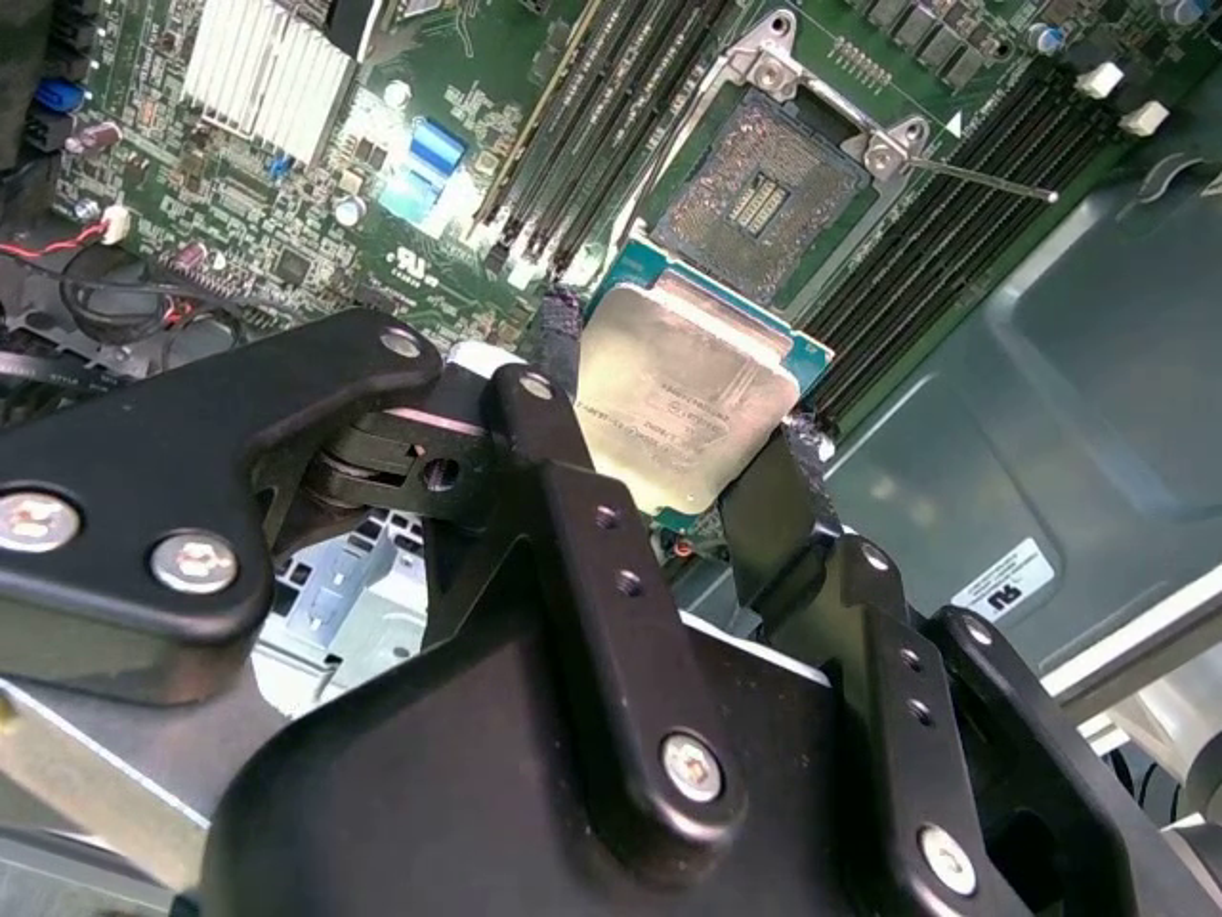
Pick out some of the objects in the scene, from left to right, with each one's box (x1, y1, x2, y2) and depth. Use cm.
green motherboard: [59, 0, 1218, 422], 25.2 cm
silver heat sink: [183, 0, 355, 164], 23.9 cm
metal CPU socket: [577, 267, 831, 516], 14.7 cm
metal CPU socket: [653, 92, 871, 306], 25.6 cm
black RAM slot: [806, 63, 1115, 420], 24.3 cm

